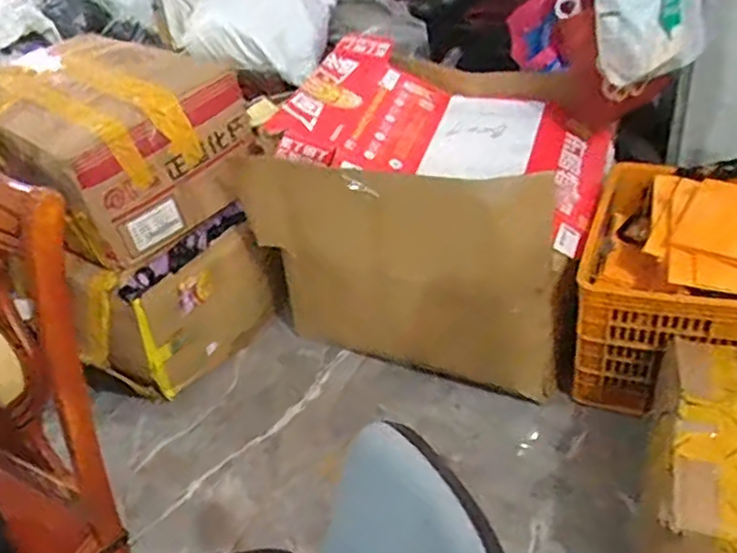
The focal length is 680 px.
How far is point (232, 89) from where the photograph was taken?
1.650 meters

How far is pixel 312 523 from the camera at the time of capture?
60.21 inches

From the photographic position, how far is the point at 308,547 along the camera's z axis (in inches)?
58.67

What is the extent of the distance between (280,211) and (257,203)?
6.9cm

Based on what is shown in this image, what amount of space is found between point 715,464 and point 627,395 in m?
0.512

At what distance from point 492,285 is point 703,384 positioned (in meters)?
0.467

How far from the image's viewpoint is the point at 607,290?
1.381 meters

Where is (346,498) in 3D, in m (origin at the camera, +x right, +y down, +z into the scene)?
(-0.024, 0.241, 0.733)

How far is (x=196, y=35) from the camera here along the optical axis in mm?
2452

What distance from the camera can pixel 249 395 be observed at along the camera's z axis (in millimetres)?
1927

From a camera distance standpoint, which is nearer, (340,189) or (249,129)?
(340,189)

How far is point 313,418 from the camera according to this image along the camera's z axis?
1.745m

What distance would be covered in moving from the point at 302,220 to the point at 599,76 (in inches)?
30.22

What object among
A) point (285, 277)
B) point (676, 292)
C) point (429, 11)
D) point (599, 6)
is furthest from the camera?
point (429, 11)

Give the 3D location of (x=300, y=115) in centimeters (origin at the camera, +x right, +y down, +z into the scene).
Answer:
(-18.0, -42.6, 178.7)

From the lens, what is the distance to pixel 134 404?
176.6 centimetres

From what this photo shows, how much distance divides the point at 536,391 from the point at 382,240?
21.77 inches

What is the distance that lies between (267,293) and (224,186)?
0.484 m

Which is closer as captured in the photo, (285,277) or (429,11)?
(285,277)

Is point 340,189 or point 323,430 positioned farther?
point 323,430

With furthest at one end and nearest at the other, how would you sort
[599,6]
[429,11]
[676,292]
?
[429,11], [599,6], [676,292]

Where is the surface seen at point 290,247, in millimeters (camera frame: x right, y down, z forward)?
(-203, -75, 1761)

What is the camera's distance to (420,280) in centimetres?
156.7
